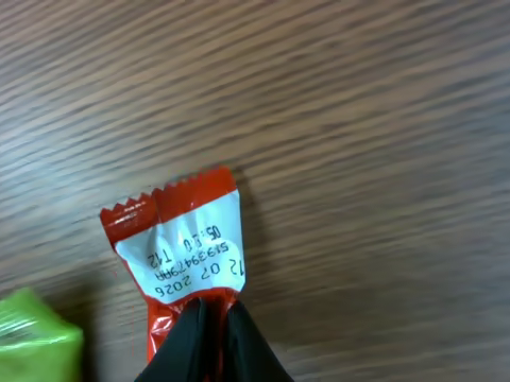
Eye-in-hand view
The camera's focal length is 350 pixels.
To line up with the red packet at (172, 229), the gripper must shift left.
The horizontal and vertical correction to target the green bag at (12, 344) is 2 in left and 0 in down.
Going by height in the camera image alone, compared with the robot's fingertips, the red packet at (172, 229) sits higher.
